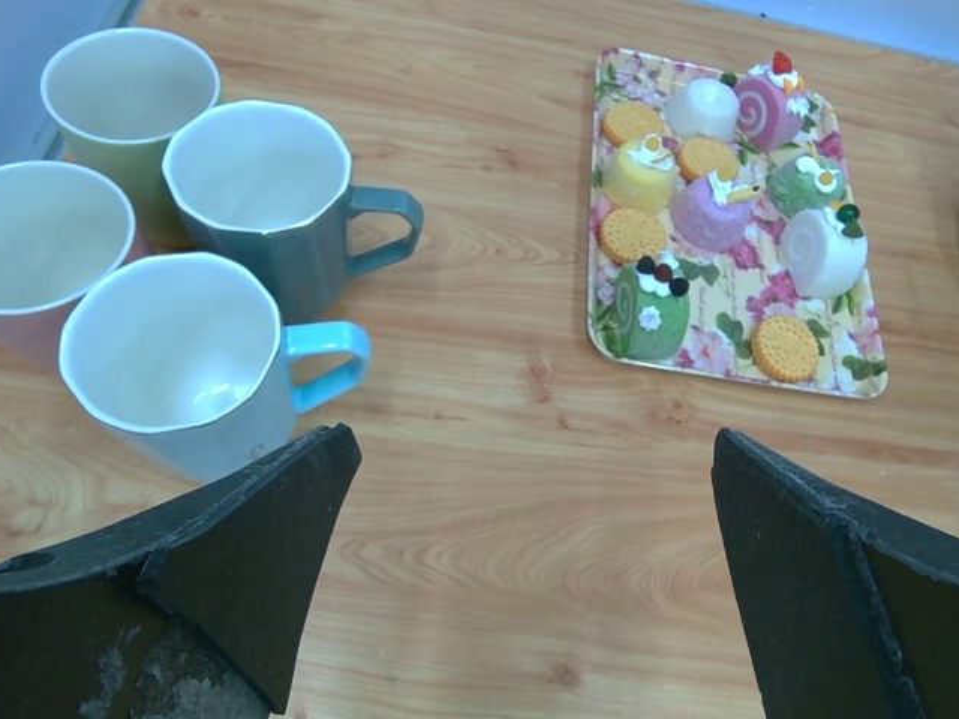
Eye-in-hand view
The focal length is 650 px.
If a right-to-left scan line sweeps across the photo, does it pass the gripper after or before the purple cake at (x=712, y=205)? Return JSON.
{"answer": "after"}
Taking leftward in the camera view as positive, is the sideways position of the purple cake at (x=712, y=205) minus that of the gripper positive or negative? Return JSON.
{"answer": "negative"}
